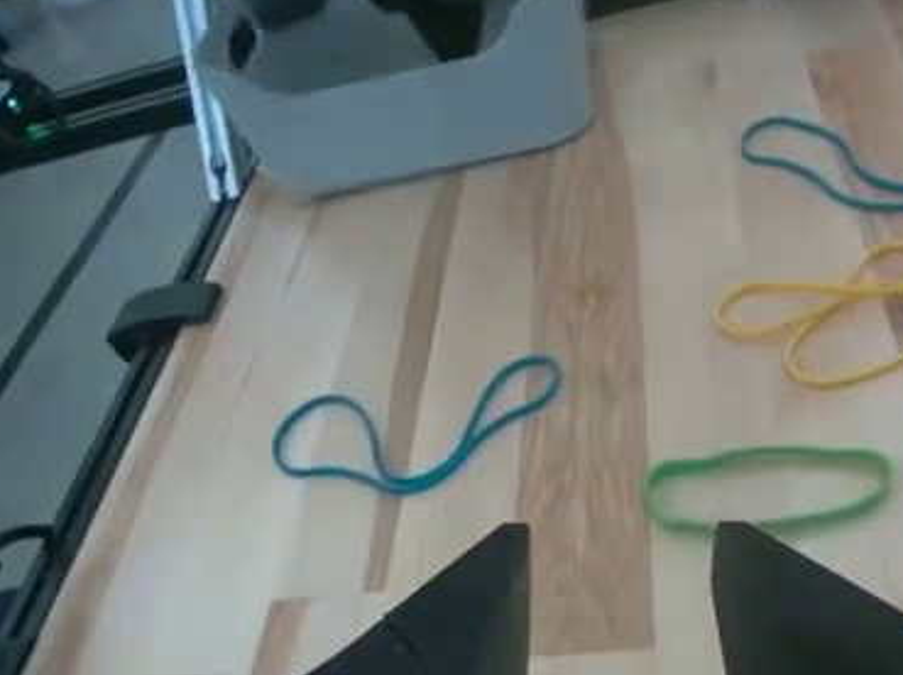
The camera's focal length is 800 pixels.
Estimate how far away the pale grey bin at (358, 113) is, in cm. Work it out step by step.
Actual span ≈ 17.7 cm
Edge pixels: (219, 102), (585, 36)
Span in the image = sqrt((585 - 219)^2 + (102 - 36)^2) = 372 px
Distance from the camera = focal length * actual span / span in the image = 800 * 17.7 / 372 = 38.1 cm
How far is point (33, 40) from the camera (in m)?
3.409
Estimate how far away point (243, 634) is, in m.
0.270
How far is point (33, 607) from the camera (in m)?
0.305
